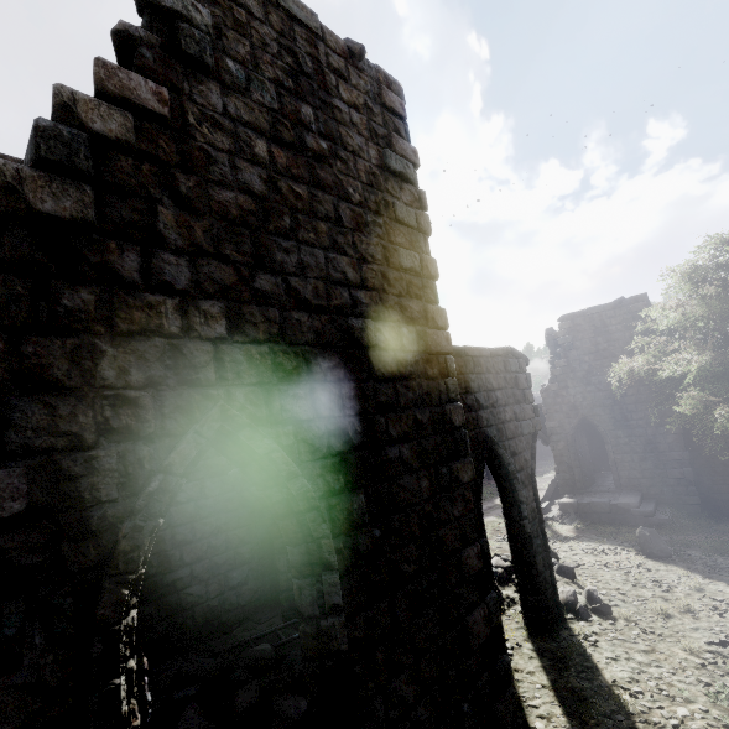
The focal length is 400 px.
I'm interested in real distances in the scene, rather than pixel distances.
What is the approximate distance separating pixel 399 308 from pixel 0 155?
806cm

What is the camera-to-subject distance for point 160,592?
7.72 meters

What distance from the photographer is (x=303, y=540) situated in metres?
4.00

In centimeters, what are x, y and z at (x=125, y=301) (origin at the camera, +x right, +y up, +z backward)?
(-192, 51, -319)

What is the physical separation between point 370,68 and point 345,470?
647 cm

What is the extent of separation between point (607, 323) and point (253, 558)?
20.7 m

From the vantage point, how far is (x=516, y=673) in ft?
25.1

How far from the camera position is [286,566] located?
27.6 feet

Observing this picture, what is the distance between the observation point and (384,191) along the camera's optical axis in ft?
20.2

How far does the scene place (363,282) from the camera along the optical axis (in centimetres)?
534

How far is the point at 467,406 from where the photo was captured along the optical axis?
8730 mm

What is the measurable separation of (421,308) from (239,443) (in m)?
3.64

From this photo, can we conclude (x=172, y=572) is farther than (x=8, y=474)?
Yes

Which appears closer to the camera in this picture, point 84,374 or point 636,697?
point 84,374

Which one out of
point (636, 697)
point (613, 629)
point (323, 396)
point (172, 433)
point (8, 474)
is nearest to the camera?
point (8, 474)

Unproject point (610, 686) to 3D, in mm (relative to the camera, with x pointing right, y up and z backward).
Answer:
(4503, -5888, -7215)

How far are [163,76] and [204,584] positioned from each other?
880 centimetres

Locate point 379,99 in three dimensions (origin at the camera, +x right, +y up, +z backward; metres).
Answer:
(0.25, 4.38, -6.59)

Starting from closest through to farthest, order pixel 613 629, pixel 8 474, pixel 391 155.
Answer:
pixel 8 474 → pixel 391 155 → pixel 613 629

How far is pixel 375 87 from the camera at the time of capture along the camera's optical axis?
6590 millimetres

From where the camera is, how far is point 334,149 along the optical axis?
549 centimetres

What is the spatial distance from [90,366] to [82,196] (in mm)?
1345

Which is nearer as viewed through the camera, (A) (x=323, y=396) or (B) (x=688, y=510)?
(A) (x=323, y=396)
